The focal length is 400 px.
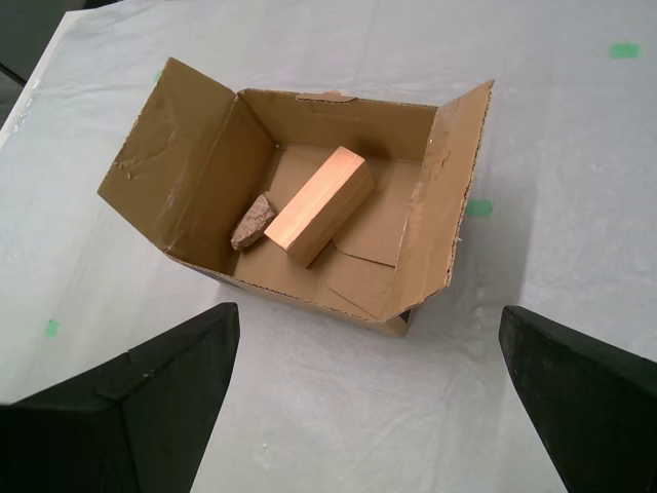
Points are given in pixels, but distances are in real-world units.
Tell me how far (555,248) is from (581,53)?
9.05 inches

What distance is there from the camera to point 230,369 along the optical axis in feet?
0.334

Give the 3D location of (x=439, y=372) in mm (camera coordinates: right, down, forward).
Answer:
(95, 113, 373)

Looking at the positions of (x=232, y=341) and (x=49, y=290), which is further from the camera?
(x=49, y=290)

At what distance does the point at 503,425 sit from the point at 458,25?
0.459 metres

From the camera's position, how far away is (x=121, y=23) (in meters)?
0.696

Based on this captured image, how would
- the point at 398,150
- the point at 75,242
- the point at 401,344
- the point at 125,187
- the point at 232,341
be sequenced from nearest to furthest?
the point at 232,341
the point at 125,187
the point at 401,344
the point at 398,150
the point at 75,242

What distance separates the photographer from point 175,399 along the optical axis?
73 millimetres

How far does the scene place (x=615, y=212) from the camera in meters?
0.379

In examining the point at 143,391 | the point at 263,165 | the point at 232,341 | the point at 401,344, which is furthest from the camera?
the point at 263,165

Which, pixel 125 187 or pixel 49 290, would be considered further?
pixel 49 290

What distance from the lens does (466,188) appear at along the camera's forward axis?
258 millimetres

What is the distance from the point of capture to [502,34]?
0.479m

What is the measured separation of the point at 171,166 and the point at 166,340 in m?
0.337

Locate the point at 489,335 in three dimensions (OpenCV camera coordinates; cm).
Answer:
(14.1, 7.9, 37.2)

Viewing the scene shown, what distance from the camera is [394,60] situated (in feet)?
1.674

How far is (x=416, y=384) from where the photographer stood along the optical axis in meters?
0.375

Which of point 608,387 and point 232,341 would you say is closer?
point 608,387

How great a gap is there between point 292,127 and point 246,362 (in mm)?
263

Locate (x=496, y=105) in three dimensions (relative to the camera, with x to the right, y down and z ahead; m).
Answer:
(0.178, -0.161, 0.449)

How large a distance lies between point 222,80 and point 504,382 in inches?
20.91

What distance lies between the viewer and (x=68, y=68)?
2.280 feet

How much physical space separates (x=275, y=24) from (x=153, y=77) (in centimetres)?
20.9
